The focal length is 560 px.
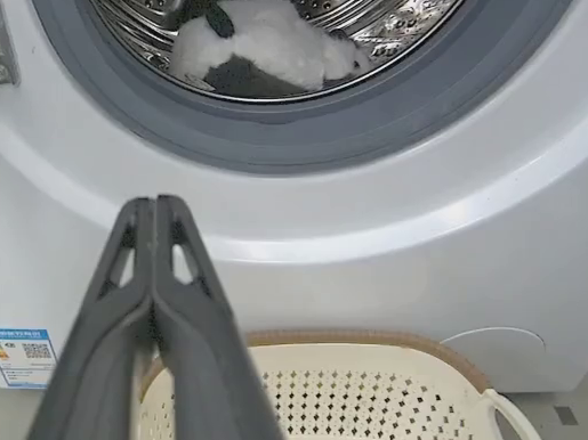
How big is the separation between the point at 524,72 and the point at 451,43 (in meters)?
0.054

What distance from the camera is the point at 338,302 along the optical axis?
0.517 metres

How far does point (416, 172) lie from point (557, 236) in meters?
0.122

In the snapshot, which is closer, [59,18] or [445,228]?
[59,18]

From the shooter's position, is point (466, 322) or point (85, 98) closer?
point (85, 98)

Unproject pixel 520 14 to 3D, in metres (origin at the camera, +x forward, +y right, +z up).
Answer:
(0.377, 0.137, 0.129)

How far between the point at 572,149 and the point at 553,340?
0.220m

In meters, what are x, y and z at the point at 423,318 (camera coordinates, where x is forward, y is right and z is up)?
(0.543, 0.108, -0.086)

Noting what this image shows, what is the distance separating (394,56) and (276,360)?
28.7 centimetres

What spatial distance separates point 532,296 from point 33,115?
438 mm

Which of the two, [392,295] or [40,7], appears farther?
[392,295]

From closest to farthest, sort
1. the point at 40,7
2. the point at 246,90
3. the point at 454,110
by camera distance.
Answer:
the point at 40,7
the point at 454,110
the point at 246,90

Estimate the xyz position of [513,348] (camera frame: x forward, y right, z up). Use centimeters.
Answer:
(58.8, 19.5, -11.7)

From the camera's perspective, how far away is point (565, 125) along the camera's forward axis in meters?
0.434

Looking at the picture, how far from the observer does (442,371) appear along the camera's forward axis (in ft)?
1.751

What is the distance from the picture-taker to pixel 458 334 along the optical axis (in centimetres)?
56.5

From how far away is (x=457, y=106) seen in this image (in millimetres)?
414

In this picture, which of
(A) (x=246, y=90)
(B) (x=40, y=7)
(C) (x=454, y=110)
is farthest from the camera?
(A) (x=246, y=90)

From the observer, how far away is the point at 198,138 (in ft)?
1.350

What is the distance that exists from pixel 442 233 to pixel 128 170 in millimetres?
248

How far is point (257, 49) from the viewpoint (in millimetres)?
495

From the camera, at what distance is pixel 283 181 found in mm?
445

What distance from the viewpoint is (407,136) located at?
0.427m
